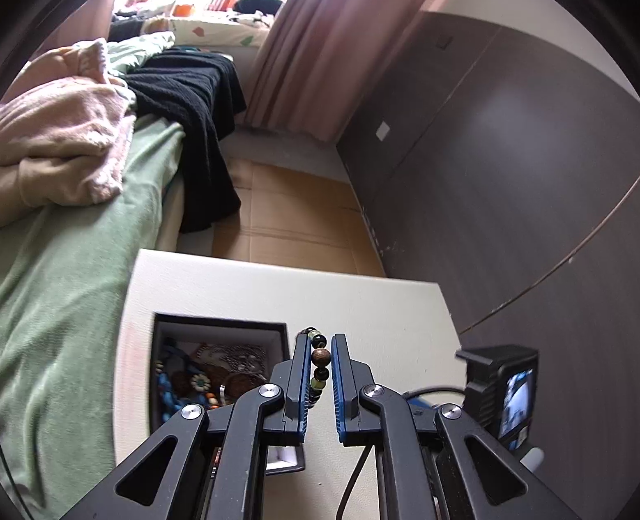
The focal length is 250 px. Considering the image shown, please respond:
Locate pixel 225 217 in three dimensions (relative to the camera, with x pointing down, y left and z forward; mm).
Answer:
(-154, 334, 845)

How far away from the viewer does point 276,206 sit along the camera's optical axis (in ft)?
3.379

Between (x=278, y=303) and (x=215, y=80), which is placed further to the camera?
(x=215, y=80)

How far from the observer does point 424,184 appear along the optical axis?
0.884 meters

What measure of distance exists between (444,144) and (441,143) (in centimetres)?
1.8

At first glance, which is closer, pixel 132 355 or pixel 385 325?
pixel 132 355

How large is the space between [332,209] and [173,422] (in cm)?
116.1

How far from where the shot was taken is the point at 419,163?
914 mm

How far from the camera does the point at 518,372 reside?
0.115 metres

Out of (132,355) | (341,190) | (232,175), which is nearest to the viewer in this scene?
(132,355)

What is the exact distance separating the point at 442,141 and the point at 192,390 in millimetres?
1017

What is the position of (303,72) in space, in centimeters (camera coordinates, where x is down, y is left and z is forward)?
(-102.7, 8.9, 110.4)

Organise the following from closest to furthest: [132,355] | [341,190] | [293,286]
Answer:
[132,355]
[293,286]
[341,190]

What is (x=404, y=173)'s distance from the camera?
994 millimetres

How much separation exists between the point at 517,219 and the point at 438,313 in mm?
449

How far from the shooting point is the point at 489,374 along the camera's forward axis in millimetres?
115

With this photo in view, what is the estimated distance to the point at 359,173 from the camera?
52.22 inches

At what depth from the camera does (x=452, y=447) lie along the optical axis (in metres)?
0.046

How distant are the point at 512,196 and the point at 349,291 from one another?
1.985ft

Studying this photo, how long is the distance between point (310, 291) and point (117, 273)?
8.78 inches

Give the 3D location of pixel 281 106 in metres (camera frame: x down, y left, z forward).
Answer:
(-0.879, 0.216, 1.246)

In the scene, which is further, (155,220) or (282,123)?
(282,123)

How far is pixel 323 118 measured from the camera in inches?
54.17
